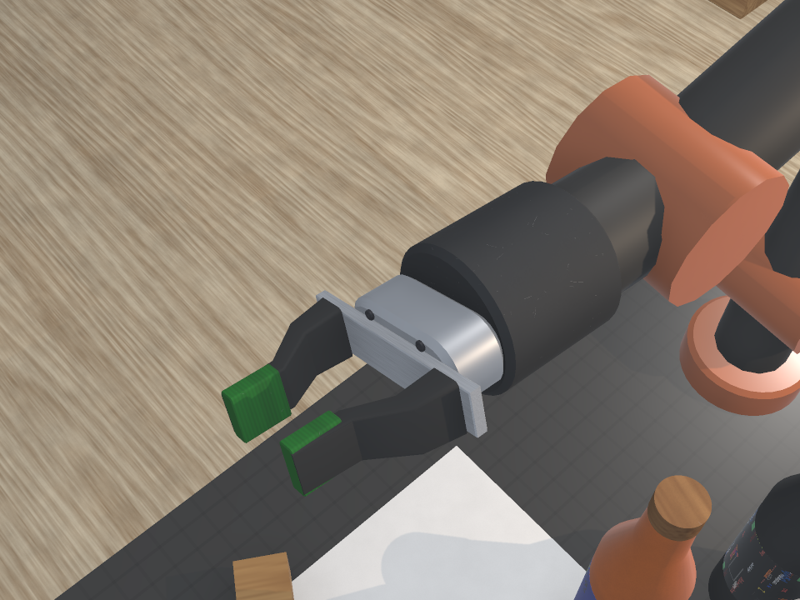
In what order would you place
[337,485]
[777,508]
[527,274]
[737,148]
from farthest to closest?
[337,485]
[777,508]
[737,148]
[527,274]

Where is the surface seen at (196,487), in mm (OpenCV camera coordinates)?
(-307, 282, 1503)

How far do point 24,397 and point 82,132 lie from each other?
59.0cm

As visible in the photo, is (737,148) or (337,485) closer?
(737,148)

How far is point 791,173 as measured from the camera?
1.888 m

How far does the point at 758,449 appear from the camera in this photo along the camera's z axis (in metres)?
0.801

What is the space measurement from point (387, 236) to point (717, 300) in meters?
0.997

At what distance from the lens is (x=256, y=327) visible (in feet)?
5.486

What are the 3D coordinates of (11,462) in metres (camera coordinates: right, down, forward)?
(-0.593, 0.249, 1.523)

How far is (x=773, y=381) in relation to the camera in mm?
798

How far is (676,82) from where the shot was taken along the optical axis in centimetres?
203.3

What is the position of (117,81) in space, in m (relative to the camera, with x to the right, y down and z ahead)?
(-0.572, -0.442, 2.018)

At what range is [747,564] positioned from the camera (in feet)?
2.158

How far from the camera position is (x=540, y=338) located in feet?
1.350

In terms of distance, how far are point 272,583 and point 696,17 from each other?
181.9 centimetres

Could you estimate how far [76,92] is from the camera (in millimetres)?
1997

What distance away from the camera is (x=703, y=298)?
88.8 centimetres

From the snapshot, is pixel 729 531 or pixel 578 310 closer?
pixel 578 310

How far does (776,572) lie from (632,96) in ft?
1.108

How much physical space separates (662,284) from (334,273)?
1.296m

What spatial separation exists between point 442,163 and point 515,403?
1125 millimetres

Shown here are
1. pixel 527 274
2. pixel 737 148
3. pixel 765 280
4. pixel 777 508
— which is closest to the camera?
pixel 527 274
